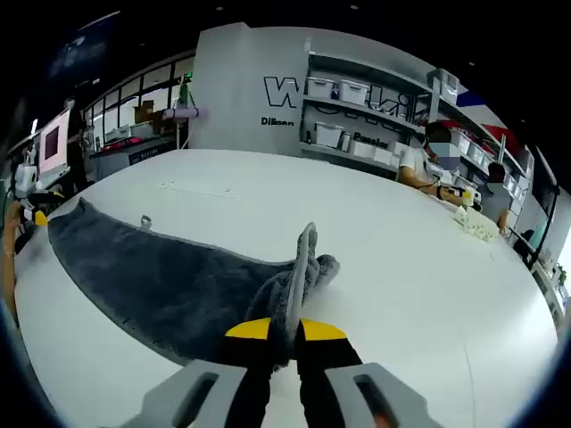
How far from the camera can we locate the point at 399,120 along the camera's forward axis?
1.466 meters

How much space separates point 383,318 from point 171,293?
0.259 metres

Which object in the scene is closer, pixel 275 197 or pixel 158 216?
pixel 158 216

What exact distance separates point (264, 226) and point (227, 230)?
2.77 inches

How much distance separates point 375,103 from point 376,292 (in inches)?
104.98

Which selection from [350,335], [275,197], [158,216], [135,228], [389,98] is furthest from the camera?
[389,98]

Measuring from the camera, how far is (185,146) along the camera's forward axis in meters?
2.273

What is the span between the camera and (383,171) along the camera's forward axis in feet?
7.357

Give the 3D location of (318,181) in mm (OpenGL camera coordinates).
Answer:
(109, 164, -624)

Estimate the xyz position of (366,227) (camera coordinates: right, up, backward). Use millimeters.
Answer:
(179, 3, -393)

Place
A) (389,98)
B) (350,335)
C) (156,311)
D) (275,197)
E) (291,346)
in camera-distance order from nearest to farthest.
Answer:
(291,346)
(156,311)
(350,335)
(275,197)
(389,98)

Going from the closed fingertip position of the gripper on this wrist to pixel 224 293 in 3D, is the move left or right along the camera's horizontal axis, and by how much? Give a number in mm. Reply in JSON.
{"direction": "left", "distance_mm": 77}

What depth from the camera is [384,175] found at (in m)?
2.266

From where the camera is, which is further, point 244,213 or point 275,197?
point 275,197

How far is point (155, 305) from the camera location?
0.505 ft

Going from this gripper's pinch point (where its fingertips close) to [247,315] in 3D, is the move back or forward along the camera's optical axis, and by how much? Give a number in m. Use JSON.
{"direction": "forward", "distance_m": 0.035}

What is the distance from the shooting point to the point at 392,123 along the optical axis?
1976 mm

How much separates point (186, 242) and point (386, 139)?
2.728m

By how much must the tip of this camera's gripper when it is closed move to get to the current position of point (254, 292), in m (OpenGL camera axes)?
(-0.045, -0.013, -0.066)

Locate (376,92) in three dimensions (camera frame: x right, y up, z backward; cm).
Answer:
(121.0, 184.9, -181.0)

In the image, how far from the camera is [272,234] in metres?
0.329

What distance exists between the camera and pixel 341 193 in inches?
21.84

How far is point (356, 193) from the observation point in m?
0.585

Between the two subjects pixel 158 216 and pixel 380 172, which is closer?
pixel 158 216

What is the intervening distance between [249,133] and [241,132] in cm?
11.4

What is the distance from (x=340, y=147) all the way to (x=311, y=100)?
2.182ft

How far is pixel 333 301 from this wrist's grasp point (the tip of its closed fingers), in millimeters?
113
